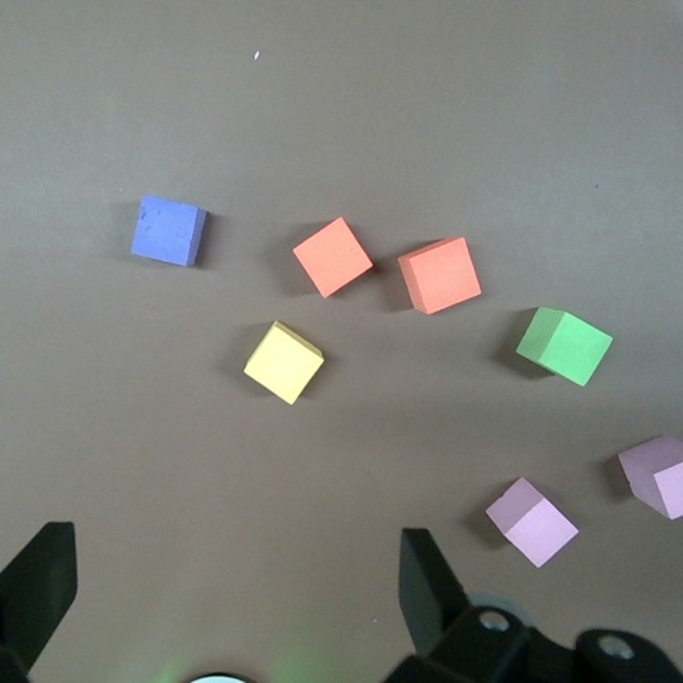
For a person facing the camera, which one is on their right, the purple block at pixel [669, 473] or the orange block at pixel [441, 278]? the orange block
To drag the purple block at pixel [669, 473] away from the purple-blue block at pixel [170, 226], should I pull it rightward in the picture? yes
Would a small pan to the right move the purple-blue block at pixel [170, 226] closer to the edge of the picture? yes
Which of the green block at pixel [561, 342] or the orange block at pixel [441, 278] does not have the other one to its right, from the camera's view? the green block
